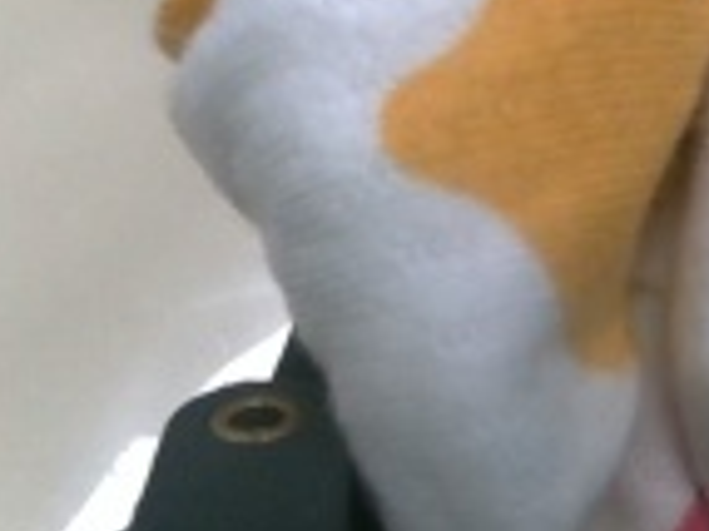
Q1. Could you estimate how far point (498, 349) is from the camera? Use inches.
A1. The estimated depth of point (498, 349) from the camera is 2.8 in.

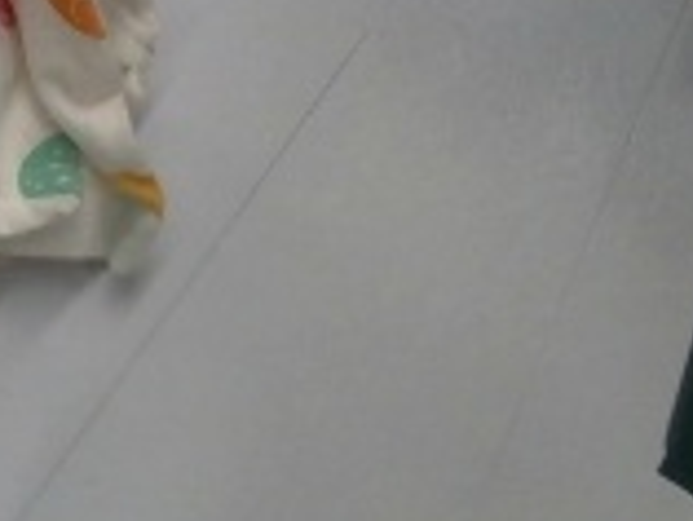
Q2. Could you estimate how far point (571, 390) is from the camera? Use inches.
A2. The estimated depth of point (571, 390) from the camera is 11.1 in.

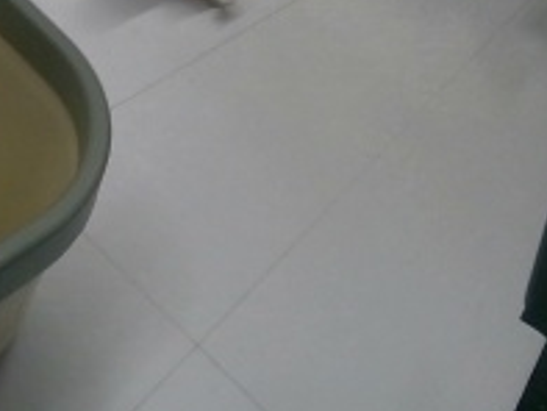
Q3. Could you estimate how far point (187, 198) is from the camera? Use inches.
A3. The estimated depth of point (187, 198) from the camera is 9.3 in.

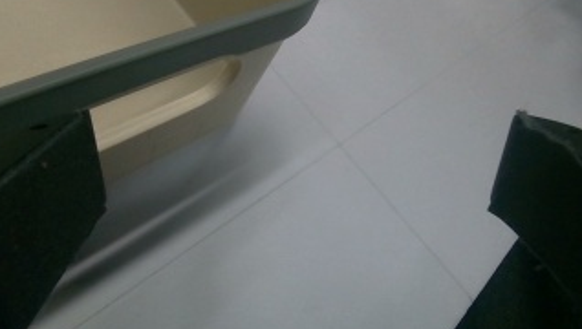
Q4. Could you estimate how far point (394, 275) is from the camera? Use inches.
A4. The estimated depth of point (394, 275) from the camera is 7.9 in.

